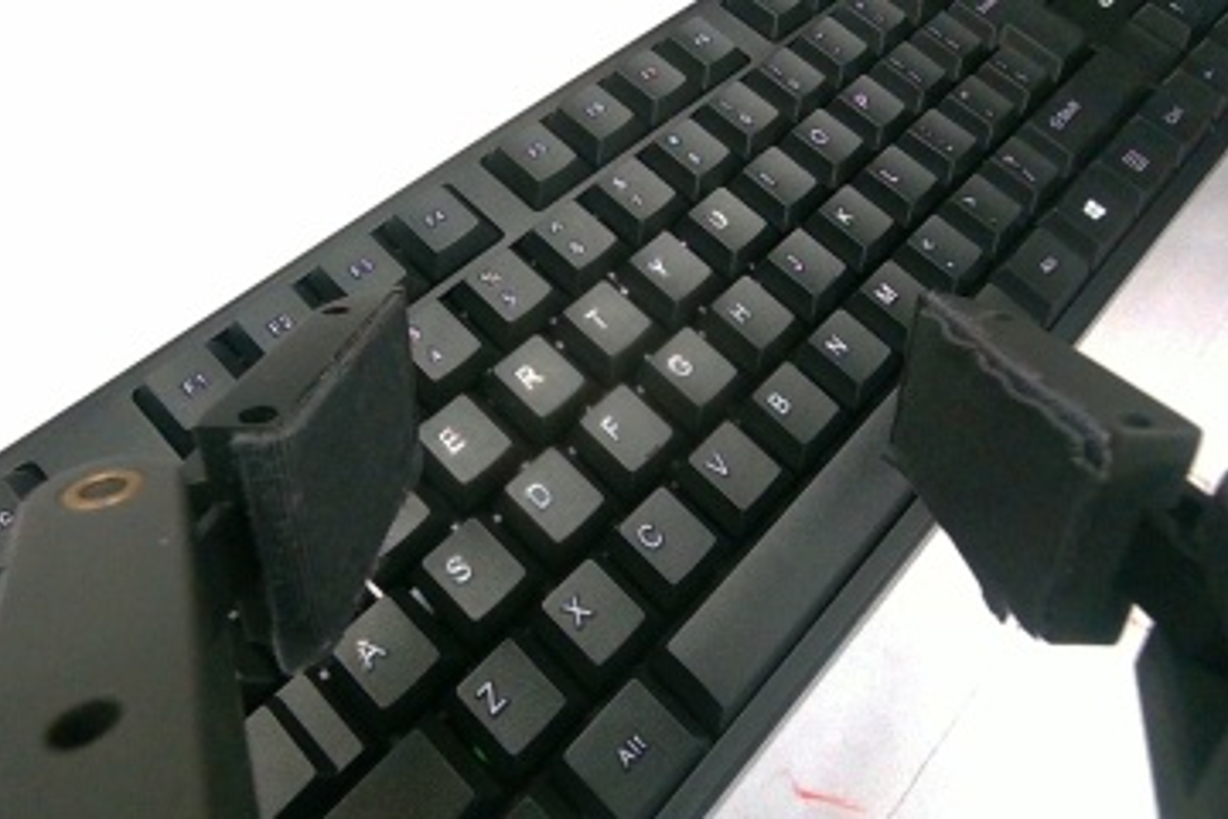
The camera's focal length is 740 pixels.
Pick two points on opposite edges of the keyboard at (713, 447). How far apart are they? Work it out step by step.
Real span ≈ 12.9 cm
Edge pixels: (505, 127), (837, 636)
Span in pixels = √((837 − 505)² + (636 − 127)²) = 608 px
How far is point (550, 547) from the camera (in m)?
0.129
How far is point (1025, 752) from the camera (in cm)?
14.0
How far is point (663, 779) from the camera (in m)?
0.116
